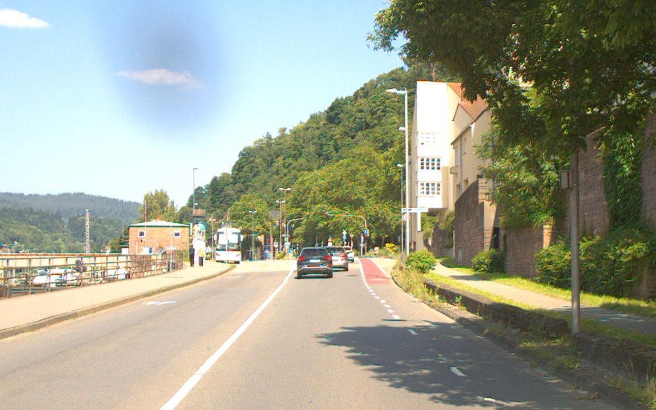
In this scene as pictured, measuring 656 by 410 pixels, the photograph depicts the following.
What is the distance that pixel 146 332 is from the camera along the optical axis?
17.2 metres

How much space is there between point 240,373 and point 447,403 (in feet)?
10.6

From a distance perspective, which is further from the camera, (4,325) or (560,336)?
(4,325)

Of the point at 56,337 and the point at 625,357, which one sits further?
the point at 56,337

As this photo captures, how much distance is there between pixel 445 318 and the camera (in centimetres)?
2041

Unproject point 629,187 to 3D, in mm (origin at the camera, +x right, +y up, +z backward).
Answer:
(8100, 443, -24819)

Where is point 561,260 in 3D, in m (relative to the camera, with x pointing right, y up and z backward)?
(7.23, -1.64, -28.51)

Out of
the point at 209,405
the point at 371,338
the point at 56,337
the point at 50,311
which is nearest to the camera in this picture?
the point at 209,405

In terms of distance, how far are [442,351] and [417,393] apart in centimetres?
415

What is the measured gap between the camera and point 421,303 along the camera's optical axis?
25.3 meters

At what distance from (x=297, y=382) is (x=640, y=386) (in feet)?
12.4

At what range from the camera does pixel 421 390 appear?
32.9 ft

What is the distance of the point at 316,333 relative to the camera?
54.5 feet

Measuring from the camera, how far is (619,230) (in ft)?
78.6

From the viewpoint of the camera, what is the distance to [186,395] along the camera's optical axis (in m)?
9.80

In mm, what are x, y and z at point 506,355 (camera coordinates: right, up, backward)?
(2602, -2080, -13332)

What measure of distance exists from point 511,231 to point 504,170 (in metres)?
5.48

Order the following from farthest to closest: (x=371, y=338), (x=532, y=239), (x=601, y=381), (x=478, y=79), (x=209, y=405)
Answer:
(x=532, y=239) → (x=371, y=338) → (x=478, y=79) → (x=601, y=381) → (x=209, y=405)

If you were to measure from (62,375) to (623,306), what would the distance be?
11768mm

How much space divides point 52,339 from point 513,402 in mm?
10266

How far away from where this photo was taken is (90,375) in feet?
37.7

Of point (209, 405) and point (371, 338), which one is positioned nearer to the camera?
point (209, 405)

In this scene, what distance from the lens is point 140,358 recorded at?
43.7ft
